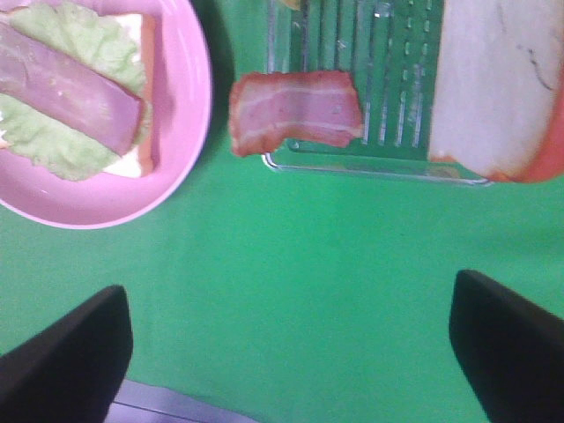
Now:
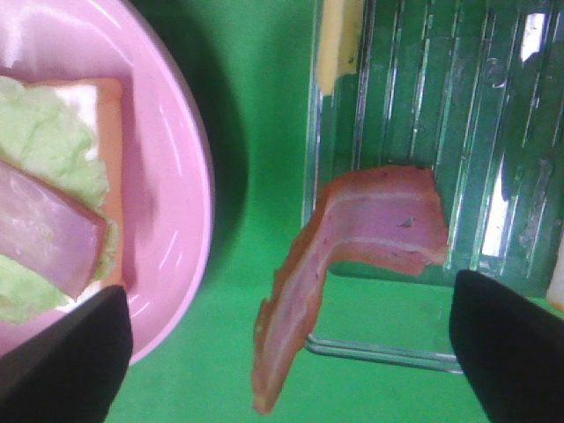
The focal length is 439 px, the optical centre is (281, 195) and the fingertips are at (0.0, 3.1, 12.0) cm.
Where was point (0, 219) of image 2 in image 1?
[74, 103]
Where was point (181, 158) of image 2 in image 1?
[192, 67]
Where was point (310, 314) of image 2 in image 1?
[270, 141]
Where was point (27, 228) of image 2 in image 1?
[91, 107]
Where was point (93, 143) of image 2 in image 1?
[138, 50]
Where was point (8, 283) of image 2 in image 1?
[75, 152]
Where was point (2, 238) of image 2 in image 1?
[73, 116]
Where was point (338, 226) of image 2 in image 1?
[292, 109]
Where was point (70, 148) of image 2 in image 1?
[123, 54]
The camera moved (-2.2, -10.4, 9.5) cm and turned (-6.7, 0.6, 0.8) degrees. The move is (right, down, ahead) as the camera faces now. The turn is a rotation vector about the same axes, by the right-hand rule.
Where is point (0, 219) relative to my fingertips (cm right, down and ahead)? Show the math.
Match in image 1: (74, 103)
Lens distortion: small
With the camera's turn undone = (74, 103) rotated by (6.7, -0.6, -0.8) degrees = (60, 50)
Disparity in y = 50 - 219 = -169 px
Pixels from centre = 50 - 195 = -145 px
Depth = (focal length · move down - pixels from centre · move ahead) / disparity = (439 · (-10.4) - (-145) · 9.5) / (-169) = (-4565.6 - (-1377.5)) / (-169) = -3188.1 / (-169) = 18.9 cm
Right of the camera ≈ -11.9 cm
Down from the camera ≈ 1.0 cm
Offset = (right, down, depth) - fingertips = (-11.9, 1.0, 18.9) - (0.0, 3.1, 12.0) = (-11.9, -2.1, 6.9) cm
Would the fingertips close on that exact spot? no
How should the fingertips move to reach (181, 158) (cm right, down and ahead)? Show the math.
Match in image 1: (192, 67)
Lens distortion: small
With the camera's turn undone = (192, 67) rotated by (6.7, -0.6, -0.8) degrees = (181, 10)
Disparity in y = 10 - 158 = -148 px
Pixels from centre = 10 - 195 = -185 px
Depth = (focal length · move down - pixels from centre · move ahead) / disparity = (439 · (-10.4) - (-185) · 9.5) / (-148) = (-4565.6 - (-1757.5)) / (-148) = -2808.1 / (-148) = 19.0 cm
Right of the camera = (x - centre x) · depth / focal length = (181 - 281) · 19.0 / 439 = -4.3 cm
Down from the camera = (y - centre y) · depth / focal length = (158 - 195) · 19.0 / 439 = -1.6 cm
Offset = (right, down, depth) - fingertips = (-4.3, -1.6, 19.0) - (0.0, 3.1, 12.0) = (-4.3, -4.7, 7.0) cm
Would the fingertips close on that exact spot? no
